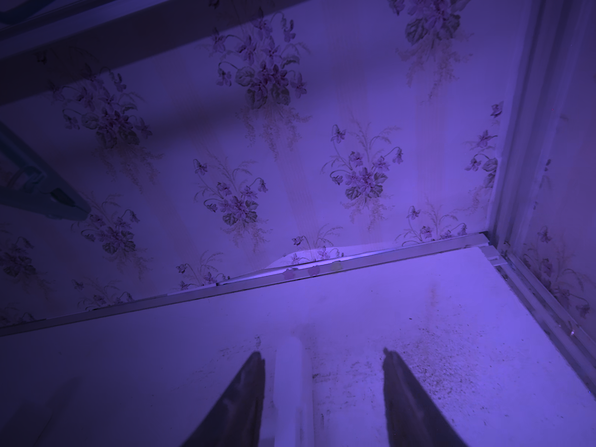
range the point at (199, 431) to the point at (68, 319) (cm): 67.7
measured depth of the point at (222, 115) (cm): 38.7
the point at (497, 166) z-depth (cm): 37.7
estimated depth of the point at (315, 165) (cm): 41.9
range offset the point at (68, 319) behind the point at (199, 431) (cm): 49.5
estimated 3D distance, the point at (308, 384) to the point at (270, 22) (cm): 41.2
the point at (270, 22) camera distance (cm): 31.9
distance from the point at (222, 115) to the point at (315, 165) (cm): 15.8
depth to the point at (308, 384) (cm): 29.0
